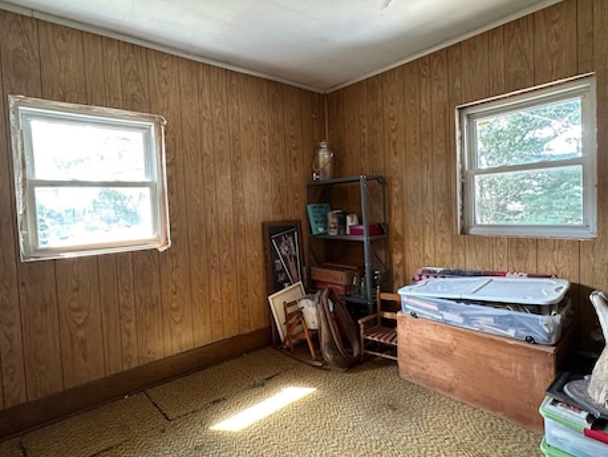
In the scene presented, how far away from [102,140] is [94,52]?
0.52 metres

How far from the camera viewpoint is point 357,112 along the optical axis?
9.75ft

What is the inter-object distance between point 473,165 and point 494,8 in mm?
950

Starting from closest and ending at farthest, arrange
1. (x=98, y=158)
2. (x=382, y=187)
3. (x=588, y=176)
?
(x=588, y=176)
(x=98, y=158)
(x=382, y=187)

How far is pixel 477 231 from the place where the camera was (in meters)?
2.34

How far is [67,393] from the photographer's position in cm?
207

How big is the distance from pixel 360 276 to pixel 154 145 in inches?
74.8

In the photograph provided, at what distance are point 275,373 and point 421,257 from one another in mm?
1387

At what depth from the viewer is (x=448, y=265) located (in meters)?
2.47

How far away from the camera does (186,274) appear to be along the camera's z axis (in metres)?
2.50

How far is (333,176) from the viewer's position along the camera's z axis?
3.19 metres

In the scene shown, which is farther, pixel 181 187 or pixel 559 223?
pixel 181 187

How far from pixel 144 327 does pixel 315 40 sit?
7.40 ft

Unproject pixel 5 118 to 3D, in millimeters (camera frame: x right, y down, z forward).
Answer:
(-1573, -584, 1850)

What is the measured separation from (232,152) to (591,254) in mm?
2433

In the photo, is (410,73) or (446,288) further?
(410,73)

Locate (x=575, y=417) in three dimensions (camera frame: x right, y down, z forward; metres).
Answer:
(1.09, 0.75, 1.34)

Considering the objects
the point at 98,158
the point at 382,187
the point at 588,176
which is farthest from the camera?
the point at 382,187

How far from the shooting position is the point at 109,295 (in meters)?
2.19

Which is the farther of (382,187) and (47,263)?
(382,187)

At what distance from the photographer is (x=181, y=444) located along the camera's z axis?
179cm

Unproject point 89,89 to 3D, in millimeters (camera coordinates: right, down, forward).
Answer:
(-1288, -841, 2083)

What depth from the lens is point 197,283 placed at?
8.36 ft
